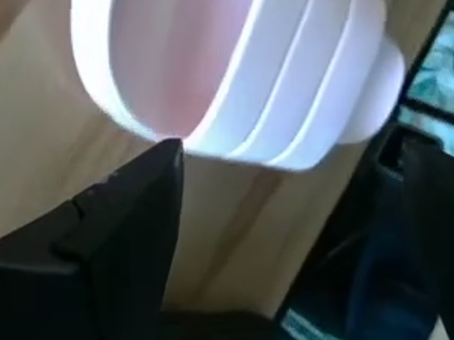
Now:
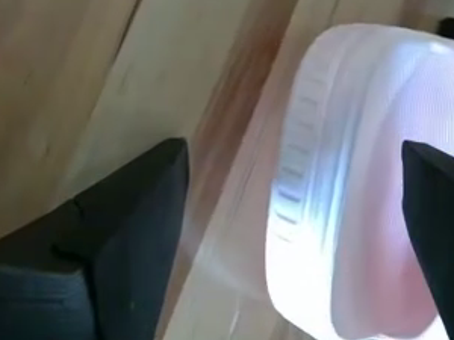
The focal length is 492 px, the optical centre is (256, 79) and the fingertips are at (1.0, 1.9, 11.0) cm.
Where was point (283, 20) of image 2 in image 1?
out of view
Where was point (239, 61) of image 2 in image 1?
out of view
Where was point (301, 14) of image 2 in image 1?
out of view
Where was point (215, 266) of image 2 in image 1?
[37, 33]
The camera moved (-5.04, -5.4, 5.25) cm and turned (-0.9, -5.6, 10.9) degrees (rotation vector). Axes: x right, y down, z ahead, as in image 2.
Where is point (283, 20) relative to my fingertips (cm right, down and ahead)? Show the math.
Match in image 1: out of view, so can't triangulate
Depth ~ 12.4 cm
Right of the camera = (x - centre x) * depth / focal length = (283 - 256) * 12.4 / 492 = 0.7 cm
Down from the camera = (y - centre y) * depth / focal length = (20 - 79) * 12.4 / 492 = -1.5 cm
From the fingertips = (right, down, depth) - fingertips = (0.7, -1.5, 12.4) - (1.0, 1.9, 11.0) = (-0.3, -3.4, 1.4) cm
Between the fingers? no
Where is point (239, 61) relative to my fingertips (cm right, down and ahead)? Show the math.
Match in image 1: out of view, so can't triangulate
Depth ~ 11.4 cm
Right of the camera = (x - centre x) * depth / focal length = (239 - 256) * 11.4 / 492 = -0.4 cm
Down from the camera = (y - centre y) * depth / focal length = (61 - 79) * 11.4 / 492 = -0.4 cm
From the fingertips = (right, down, depth) - fingertips = (-0.4, -0.4, 11.4) - (1.0, 1.9, 11.0) = (-1.4, -2.3, 0.4) cm
Between the fingers? no
